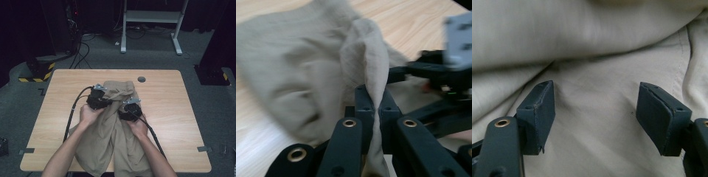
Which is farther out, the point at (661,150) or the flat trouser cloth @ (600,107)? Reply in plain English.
The flat trouser cloth @ (600,107) lies farther out.
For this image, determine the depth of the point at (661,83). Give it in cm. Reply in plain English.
Maybe 10.7 cm.
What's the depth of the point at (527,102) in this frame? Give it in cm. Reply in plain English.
7.1 cm or so.
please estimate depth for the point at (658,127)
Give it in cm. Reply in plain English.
Looks like 7.3 cm.
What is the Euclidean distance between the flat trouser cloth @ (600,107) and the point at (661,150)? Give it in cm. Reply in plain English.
I'd say 4.2 cm.
